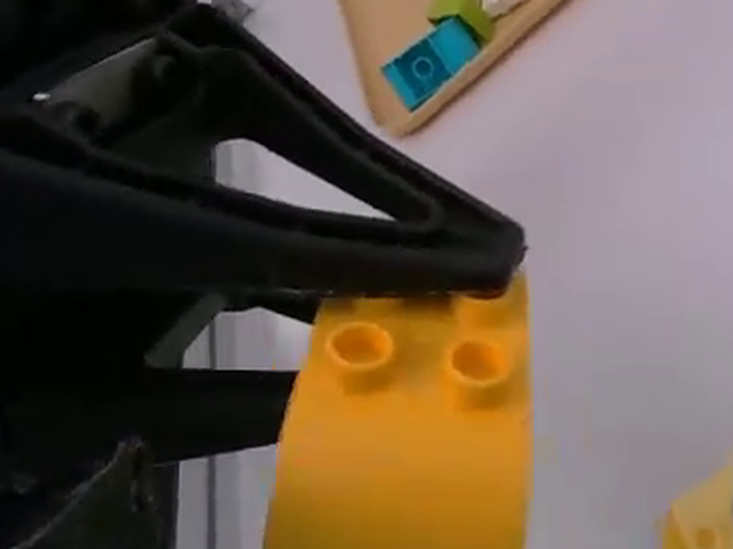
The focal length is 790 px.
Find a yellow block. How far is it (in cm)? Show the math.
Location: (403, 459)
Edges: (284, 425), (529, 457)
Size in the image = √((529 - 284)² + (457 - 425)²) = 247 px
Actual size ≈ 3.0 cm
Depth = focal length · actual size / size in the image = 790 · 3.0 / 247 = 9.6 cm
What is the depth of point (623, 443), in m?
0.303
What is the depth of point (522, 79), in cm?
46.0
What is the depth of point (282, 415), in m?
0.125
